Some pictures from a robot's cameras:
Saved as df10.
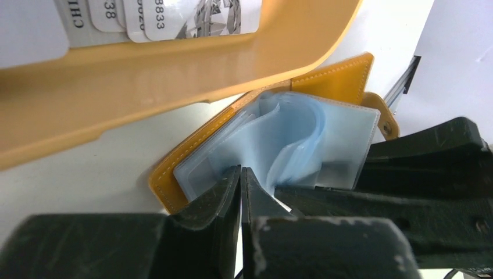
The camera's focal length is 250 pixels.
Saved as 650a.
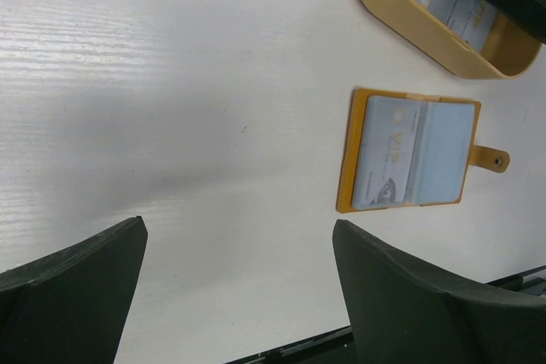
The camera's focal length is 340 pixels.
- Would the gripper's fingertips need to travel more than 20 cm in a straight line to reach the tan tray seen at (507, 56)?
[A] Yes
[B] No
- [A] Yes
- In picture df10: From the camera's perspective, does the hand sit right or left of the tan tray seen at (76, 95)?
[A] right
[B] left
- [A] right
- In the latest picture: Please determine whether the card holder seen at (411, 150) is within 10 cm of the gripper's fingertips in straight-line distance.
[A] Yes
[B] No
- [B] No
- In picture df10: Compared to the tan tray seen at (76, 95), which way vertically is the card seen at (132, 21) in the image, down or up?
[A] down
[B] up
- [B] up
